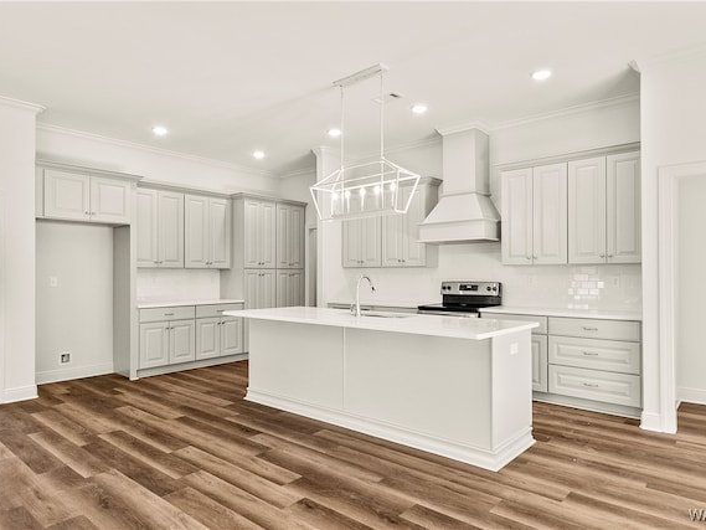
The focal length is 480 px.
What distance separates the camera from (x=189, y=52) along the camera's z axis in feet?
12.0

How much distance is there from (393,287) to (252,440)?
3390 mm

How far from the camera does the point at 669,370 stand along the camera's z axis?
3751 mm

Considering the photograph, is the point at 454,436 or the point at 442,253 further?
the point at 442,253

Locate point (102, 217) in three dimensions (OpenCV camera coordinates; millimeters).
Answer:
(-2903, -545, 5536)

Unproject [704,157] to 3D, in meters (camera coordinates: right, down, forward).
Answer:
(2.62, -0.81, 3.60)

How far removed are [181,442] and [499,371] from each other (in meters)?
2.37

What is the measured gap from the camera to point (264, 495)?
8.93ft

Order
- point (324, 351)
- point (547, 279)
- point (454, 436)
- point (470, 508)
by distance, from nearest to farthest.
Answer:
point (470, 508) → point (454, 436) → point (324, 351) → point (547, 279)

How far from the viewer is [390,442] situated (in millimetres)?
3580

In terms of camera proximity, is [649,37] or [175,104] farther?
[175,104]

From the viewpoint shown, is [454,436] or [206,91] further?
[206,91]

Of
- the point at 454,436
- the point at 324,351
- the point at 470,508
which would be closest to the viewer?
the point at 470,508

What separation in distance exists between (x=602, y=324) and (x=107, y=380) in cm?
535

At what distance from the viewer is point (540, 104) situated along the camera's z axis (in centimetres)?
488

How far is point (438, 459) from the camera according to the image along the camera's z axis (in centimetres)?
325

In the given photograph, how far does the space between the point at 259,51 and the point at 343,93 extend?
3.46ft

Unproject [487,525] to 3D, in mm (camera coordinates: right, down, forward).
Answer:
(665, 1293, 2385)

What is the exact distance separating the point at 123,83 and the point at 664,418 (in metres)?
5.31

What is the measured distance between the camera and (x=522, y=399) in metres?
3.53

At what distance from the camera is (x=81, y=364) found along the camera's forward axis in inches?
227

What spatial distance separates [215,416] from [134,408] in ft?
2.76

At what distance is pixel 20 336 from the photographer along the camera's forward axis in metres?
4.71
